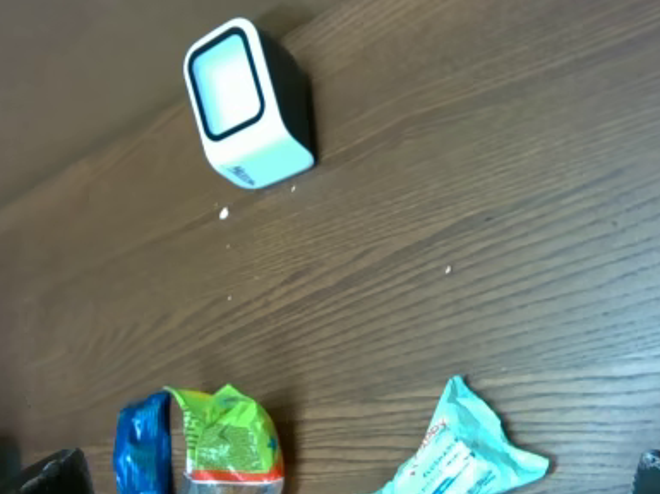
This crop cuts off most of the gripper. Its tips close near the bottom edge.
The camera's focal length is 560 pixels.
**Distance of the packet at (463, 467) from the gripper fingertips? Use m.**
0.267m.

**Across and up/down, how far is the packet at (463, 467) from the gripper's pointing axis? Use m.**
0.063m to the right; 0.177m down.

